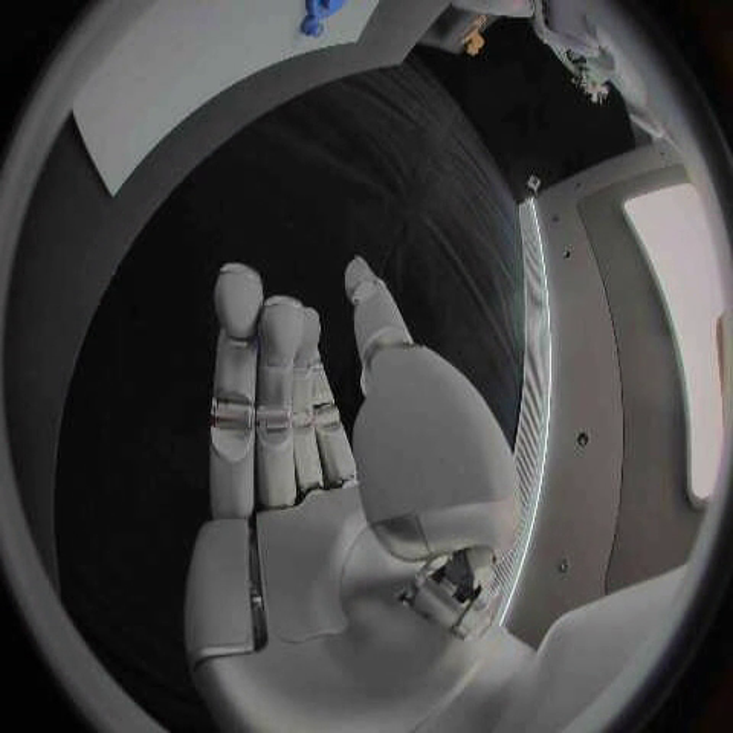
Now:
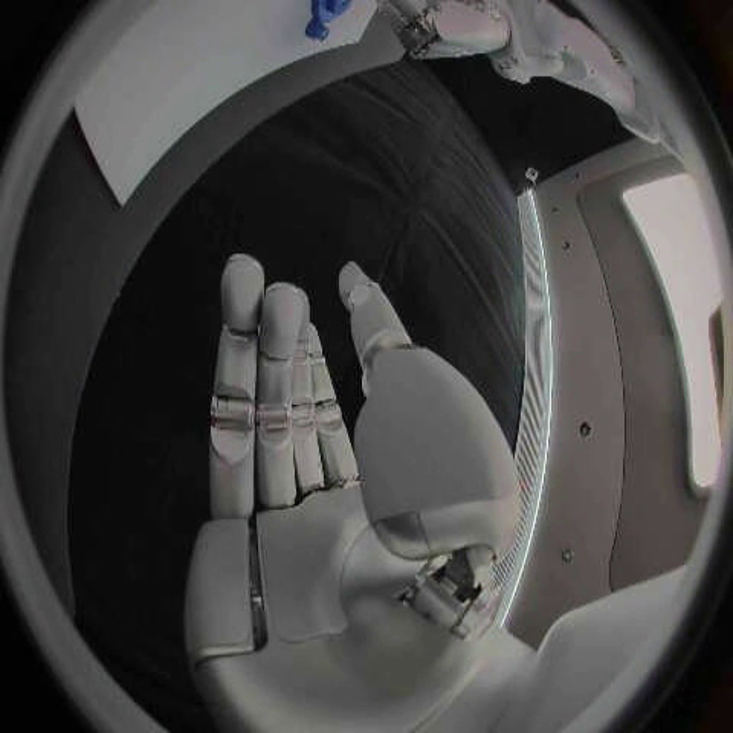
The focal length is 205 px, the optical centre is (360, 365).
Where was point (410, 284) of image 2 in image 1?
[408, 288]
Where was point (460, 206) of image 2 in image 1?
[460, 211]
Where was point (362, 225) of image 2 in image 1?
[360, 226]
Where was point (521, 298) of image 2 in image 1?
[520, 305]
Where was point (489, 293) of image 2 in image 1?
[488, 299]
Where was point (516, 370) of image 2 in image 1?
[515, 376]
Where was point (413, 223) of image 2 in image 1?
[412, 226]
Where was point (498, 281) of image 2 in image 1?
[497, 287]
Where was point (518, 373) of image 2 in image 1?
[516, 379]
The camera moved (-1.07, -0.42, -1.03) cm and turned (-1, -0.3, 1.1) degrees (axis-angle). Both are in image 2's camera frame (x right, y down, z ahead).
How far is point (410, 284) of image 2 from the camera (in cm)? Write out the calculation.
Same point in image 1: (408, 288)
Lens distortion: too large to triangulate
Depth by eye ~ 80.3 cm
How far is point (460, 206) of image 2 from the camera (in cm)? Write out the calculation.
Same point in image 1: (460, 211)
Lens distortion: too large to triangulate
Depth by eye ~ 109.4 cm
